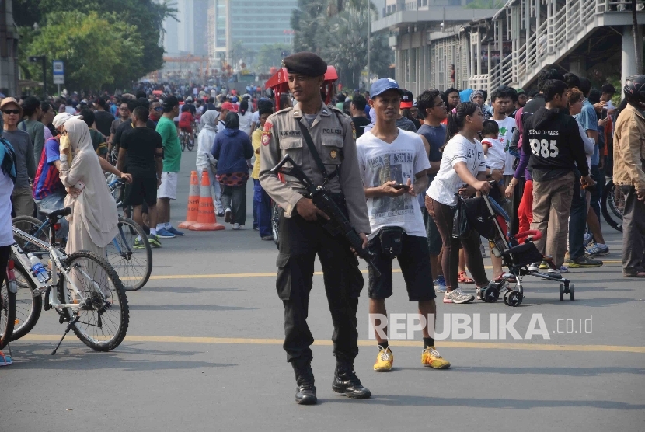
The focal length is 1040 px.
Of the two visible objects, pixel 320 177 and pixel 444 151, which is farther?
pixel 444 151

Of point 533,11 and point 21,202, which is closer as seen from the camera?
point 21,202

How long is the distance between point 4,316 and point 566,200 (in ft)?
17.7

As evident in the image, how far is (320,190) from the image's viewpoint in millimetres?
5812

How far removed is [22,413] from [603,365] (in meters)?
3.69

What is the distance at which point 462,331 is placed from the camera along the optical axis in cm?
806

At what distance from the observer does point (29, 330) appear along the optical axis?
26.3 feet

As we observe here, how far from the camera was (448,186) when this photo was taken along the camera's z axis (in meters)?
9.08

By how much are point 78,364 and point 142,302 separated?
2487 mm

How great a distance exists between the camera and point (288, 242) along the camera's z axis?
235 inches

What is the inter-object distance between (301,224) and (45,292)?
8.88ft

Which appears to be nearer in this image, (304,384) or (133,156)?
(304,384)

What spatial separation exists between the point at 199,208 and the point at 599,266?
22.0ft

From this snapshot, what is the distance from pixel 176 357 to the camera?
7383mm

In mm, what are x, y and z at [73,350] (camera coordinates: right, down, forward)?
(-1841, 997, 7715)

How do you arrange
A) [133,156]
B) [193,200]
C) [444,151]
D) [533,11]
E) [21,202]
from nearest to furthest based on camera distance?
[444,151], [21,202], [133,156], [193,200], [533,11]

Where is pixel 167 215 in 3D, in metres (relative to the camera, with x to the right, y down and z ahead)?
(-2.23, -0.01, 15.04)

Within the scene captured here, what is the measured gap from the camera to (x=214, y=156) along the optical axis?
1582 cm

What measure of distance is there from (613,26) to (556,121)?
72.5 feet

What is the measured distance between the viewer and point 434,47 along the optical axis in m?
62.0

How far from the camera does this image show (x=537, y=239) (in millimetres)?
9859

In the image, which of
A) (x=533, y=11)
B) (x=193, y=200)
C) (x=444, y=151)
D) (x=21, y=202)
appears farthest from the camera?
(x=533, y=11)

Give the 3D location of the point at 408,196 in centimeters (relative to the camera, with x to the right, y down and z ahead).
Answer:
(56, -12, 684)
